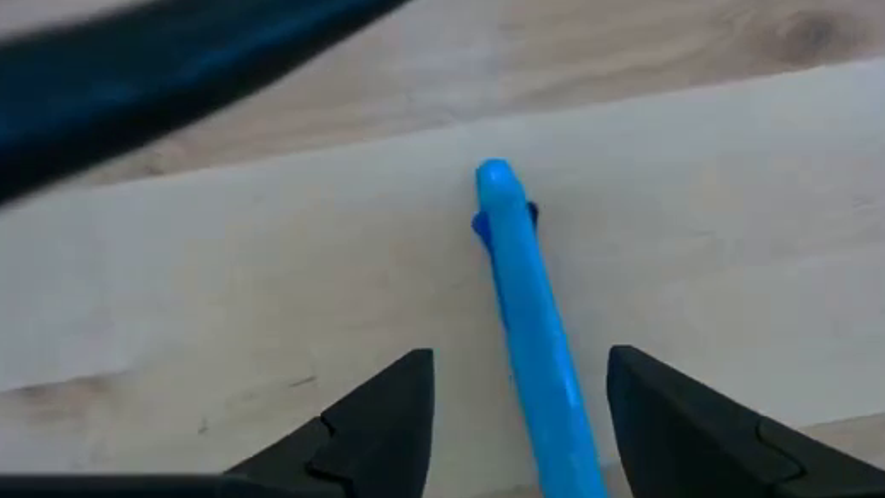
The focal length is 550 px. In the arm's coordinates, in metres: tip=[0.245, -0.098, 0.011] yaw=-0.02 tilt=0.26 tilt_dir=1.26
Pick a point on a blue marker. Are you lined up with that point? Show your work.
Blue marker: pixel (534, 367)
Where the gripper would land: (515, 357)
Error right in the image ≈ 0.004 m
Error up in the image ≈ -0.003 m
Image right, in the arm's axes = (cos(yaw), sin(yaw)) = (cos(-0.02), sin(-0.02)) = (1.000, -0.020)
Image up, in the arm's axes = (-sin(yaw), cos(yaw)) = (0.020, 1.000)
Move = error right × image right + error up × image up = 0.004 × (1.000, -0.020) + (-0.003) × (0.020, 1.000) = (0.004, -0.003) m
New position = tip + move = (0.245, -0.098) + (0.004, -0.003) = (0.249, -0.101) m
Distance to move = √(0.004² + (-0.003)²) = 0.005 m
Lined up (within 0.02 m)? 0.005 < 0.02, so yes
